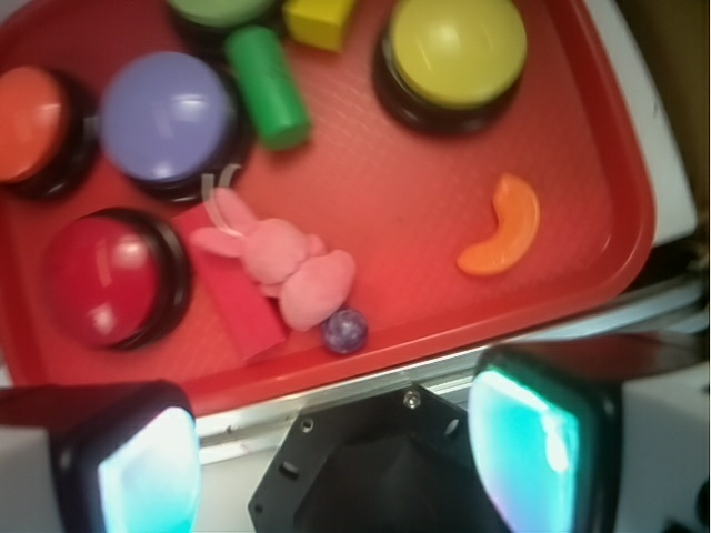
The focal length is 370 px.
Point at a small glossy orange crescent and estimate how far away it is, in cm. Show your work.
Location: (502, 228)
Edges: (481, 276), (529, 184)
Apparent size = √((529 - 481)² + (276 - 184)²) = 104 px
True size ≈ 5.8 cm
Depth = focal length · true size / apparent size = 370 · 5.8 / 104 = 20.6 cm
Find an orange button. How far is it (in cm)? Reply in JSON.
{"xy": [28, 124], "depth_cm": 18.6}
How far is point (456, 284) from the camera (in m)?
0.216
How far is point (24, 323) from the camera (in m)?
0.219
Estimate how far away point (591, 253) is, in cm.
21.3
